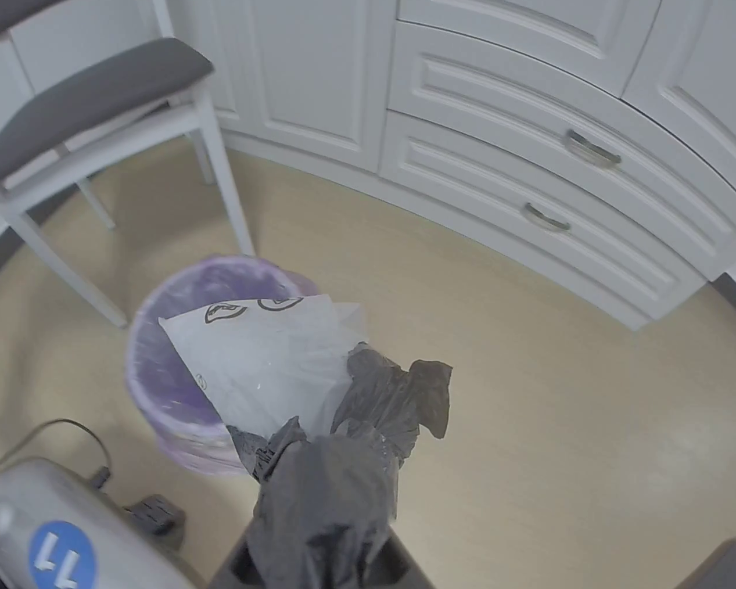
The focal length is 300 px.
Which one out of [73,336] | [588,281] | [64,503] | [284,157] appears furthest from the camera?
[284,157]

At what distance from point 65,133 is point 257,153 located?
2.304 feet

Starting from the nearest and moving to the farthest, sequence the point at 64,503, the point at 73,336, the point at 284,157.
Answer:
the point at 64,503, the point at 73,336, the point at 284,157

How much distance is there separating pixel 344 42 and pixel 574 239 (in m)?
0.627

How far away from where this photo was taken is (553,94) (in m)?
0.430

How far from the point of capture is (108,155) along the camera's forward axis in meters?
0.302

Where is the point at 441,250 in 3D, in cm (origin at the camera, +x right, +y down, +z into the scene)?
(18.2, -10.8, 74.6)

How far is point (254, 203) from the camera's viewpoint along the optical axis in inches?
30.49

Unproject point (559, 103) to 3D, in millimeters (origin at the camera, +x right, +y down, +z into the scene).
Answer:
(337, -324, 435)

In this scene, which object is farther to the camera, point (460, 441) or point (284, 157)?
point (284, 157)

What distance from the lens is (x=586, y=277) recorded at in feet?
2.195

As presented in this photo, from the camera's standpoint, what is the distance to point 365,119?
641mm

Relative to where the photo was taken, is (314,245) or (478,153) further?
(314,245)

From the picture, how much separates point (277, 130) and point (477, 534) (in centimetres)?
103.1

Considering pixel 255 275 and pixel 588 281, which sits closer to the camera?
pixel 255 275

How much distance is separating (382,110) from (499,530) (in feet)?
2.769

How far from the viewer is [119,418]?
43.2 cm

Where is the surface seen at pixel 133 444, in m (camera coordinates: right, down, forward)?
(-0.430, 0.281, 0.414)

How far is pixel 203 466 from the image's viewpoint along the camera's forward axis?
0.288 meters

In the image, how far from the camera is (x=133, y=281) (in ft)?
1.968

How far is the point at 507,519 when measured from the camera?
440mm

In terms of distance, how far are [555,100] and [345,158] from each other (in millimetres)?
494

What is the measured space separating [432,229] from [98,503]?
0.846 metres
